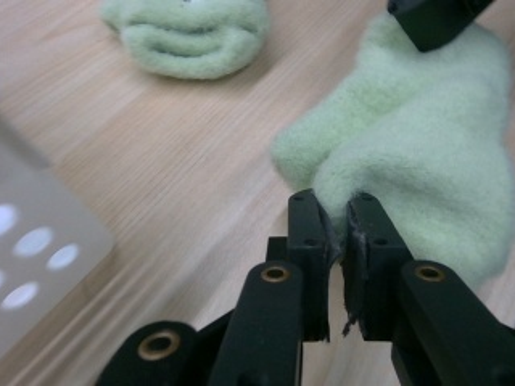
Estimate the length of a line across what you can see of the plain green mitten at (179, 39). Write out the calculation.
True size ≈ 6.4 cm
Edges: (121, 39), (263, 39)
Size in pixels = 263 − 121 = 142 px
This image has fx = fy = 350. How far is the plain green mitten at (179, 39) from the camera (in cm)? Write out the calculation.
Distance from the camera = focal length × true size ÷ size in pixels = 350 × 6.4 ÷ 142 = 15.8 cm
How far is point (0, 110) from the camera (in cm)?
16.1
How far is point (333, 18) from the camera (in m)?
0.202
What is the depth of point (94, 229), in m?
0.115
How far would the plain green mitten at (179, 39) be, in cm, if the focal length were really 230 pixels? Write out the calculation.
Distance from the camera = focal length × true size ÷ size in pixels = 230 × 6.4 ÷ 142 = 10.4 cm
